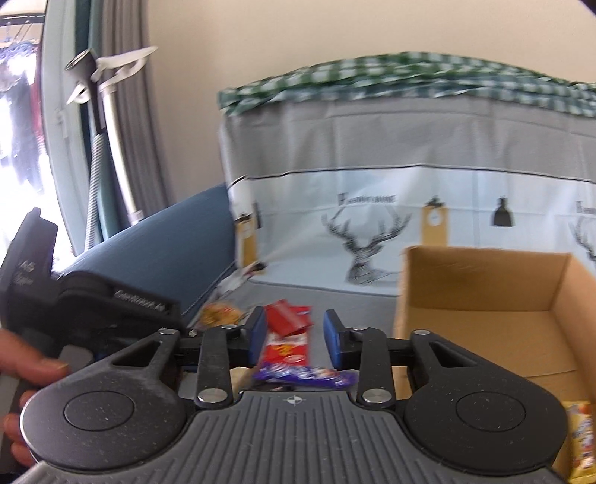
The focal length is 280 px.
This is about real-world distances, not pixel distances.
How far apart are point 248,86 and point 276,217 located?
0.336m

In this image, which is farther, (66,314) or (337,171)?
(337,171)

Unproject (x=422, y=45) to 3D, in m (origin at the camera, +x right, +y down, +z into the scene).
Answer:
(0.360, -0.578, 0.569)

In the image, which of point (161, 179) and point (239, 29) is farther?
point (161, 179)

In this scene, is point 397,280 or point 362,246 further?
point 362,246

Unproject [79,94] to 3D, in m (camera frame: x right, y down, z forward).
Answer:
(-0.665, -0.480, 0.560)

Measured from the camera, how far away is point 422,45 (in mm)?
568

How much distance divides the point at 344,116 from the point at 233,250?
0.390 meters

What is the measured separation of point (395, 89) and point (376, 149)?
0.490ft

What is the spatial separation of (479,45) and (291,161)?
2.213ft

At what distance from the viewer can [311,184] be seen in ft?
2.055

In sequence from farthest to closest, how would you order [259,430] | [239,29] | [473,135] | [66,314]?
[239,29], [473,135], [66,314], [259,430]

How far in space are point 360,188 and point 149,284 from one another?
0.463m

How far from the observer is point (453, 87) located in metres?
0.473

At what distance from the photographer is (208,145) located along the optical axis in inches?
35.27

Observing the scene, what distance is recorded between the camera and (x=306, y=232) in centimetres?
62.8

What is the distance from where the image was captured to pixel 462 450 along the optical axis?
3.6 centimetres

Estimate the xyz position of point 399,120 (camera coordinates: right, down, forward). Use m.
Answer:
(0.231, -0.288, 0.540)

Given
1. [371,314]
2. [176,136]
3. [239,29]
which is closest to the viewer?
[371,314]

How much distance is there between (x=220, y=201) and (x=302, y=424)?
1.968 ft

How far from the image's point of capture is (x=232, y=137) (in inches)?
24.43

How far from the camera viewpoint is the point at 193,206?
0.555m

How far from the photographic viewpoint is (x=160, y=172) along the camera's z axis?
0.955 meters
